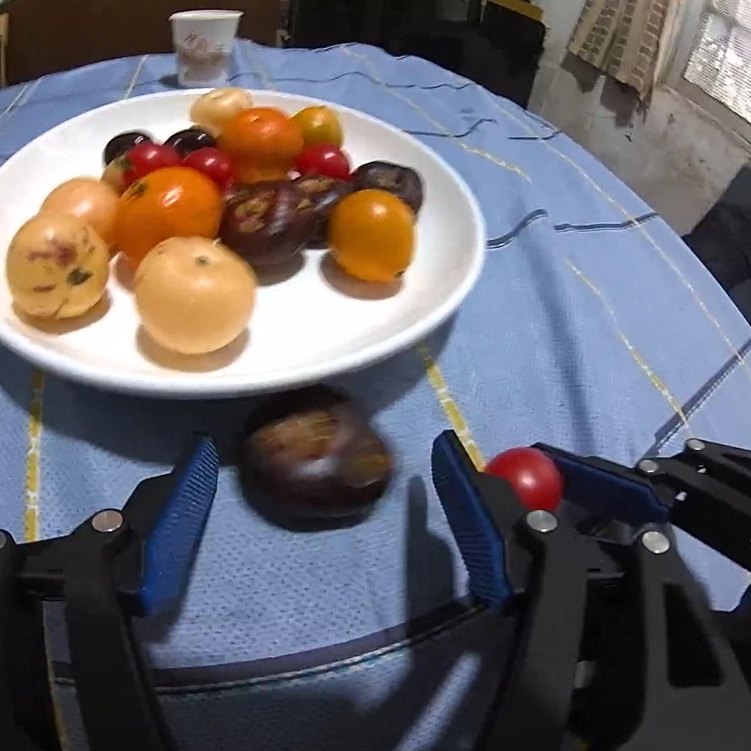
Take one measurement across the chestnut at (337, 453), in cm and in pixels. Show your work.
Physical size ~ 4.4 cm
Edge pixels: (239, 453), (391, 453)
Size in pixels = 391 - 239 = 152 px
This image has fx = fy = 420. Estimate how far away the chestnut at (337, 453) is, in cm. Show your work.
Depth = focal length * physical size / size in pixels = 420 * 4.4 / 152 = 12.2 cm
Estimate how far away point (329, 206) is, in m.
0.180
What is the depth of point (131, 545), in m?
0.069
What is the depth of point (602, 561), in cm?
6.7
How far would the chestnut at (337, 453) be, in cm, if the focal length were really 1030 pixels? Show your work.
Depth = focal length * physical size / size in pixels = 1030 * 4.4 / 152 = 29.8 cm
